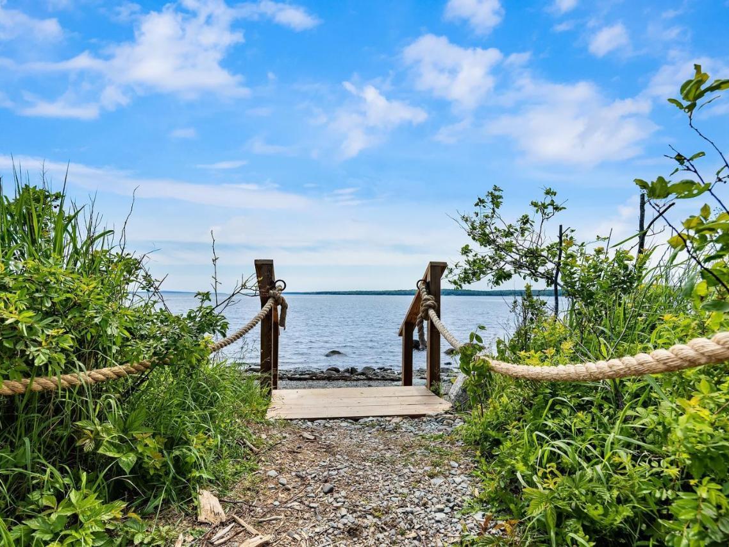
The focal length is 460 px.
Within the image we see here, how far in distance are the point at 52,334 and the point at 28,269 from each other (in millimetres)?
443

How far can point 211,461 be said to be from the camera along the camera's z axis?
307 centimetres

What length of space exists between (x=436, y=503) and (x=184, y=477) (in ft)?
5.29

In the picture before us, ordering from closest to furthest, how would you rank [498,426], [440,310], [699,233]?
[699,233] → [498,426] → [440,310]

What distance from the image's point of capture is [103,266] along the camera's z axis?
10.5 feet

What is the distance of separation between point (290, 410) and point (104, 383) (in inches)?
101

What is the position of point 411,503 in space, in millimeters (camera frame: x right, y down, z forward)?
(302, 1479, 2960)

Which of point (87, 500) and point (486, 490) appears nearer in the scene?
point (87, 500)

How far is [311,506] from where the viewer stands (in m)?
3.00

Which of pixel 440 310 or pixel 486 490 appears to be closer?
pixel 486 490

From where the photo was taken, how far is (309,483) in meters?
3.32

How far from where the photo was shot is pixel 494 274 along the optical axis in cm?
721

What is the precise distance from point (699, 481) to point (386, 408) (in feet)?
11.4

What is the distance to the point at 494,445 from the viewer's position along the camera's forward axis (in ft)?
11.7

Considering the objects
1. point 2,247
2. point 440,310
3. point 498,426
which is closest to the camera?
point 2,247

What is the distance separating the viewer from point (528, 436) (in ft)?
9.72

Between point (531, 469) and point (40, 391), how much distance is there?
9.31ft

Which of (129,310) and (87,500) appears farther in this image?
(129,310)

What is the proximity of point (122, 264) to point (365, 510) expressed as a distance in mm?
2345

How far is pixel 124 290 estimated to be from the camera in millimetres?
3309

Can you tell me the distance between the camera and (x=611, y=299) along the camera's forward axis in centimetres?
380

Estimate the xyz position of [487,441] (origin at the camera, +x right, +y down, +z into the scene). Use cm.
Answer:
(95, 130, 358)

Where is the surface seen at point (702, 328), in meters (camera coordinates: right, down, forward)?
(1.91, 0.31, 2.67)
